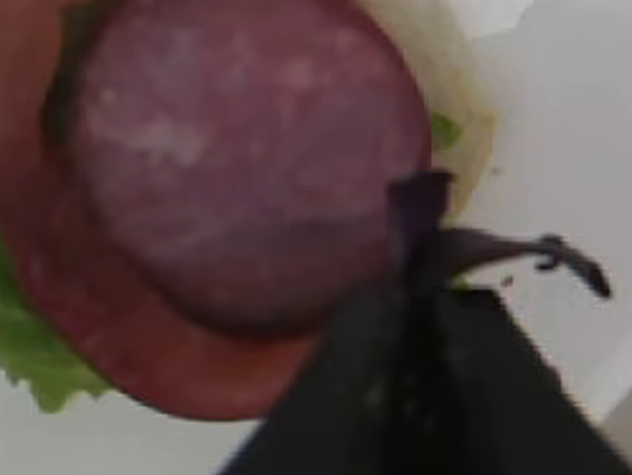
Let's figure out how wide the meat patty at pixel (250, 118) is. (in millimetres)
Around 59 mm.
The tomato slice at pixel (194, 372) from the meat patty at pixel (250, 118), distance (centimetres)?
Around 4.6 cm.
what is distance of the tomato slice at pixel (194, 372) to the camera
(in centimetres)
Around 20.3 cm.
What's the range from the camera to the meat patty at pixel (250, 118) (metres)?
Around 0.187 m.
